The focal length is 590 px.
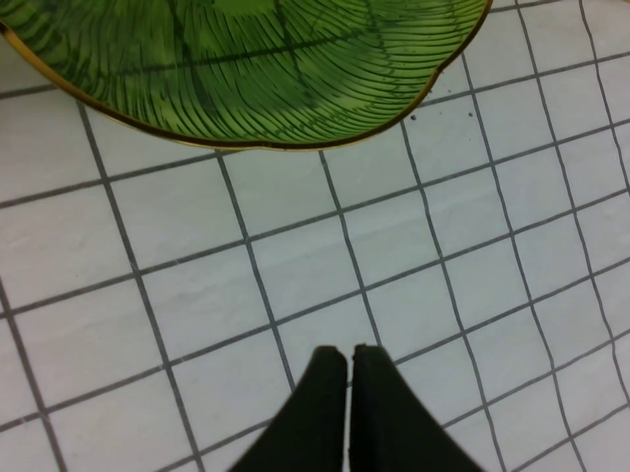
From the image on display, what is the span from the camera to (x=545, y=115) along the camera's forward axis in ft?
1.10

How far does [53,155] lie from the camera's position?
0.24 metres

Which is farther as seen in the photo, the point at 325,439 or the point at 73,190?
the point at 73,190

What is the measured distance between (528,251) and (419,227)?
0.07 meters

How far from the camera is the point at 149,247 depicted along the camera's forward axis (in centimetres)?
24.8

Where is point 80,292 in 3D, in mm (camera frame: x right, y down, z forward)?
(-92, 22, 236)

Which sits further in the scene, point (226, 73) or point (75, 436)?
point (226, 73)

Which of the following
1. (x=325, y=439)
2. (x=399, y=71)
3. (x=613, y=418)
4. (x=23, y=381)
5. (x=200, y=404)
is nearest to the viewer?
(x=325, y=439)

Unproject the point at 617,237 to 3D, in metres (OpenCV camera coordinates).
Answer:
(0.182, 0.001, 0.352)

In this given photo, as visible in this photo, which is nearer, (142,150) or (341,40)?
(142,150)

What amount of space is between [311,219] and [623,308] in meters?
0.21

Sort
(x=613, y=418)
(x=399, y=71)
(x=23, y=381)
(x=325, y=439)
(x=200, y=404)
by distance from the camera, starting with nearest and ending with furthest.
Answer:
1. (x=325, y=439)
2. (x=23, y=381)
3. (x=200, y=404)
4. (x=399, y=71)
5. (x=613, y=418)

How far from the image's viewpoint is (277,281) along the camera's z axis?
0.879ft

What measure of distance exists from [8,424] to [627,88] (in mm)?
375

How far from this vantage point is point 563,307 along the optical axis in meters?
0.33

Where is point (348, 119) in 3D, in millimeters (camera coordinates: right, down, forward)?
(15, -51, 261)

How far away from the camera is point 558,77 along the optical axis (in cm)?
34.3

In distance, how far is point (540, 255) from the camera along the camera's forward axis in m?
0.33

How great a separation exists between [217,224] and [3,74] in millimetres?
98

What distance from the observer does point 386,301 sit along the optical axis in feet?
0.95

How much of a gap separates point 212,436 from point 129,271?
0.08 meters

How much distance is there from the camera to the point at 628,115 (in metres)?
0.36

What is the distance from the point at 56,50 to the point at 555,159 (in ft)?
0.86
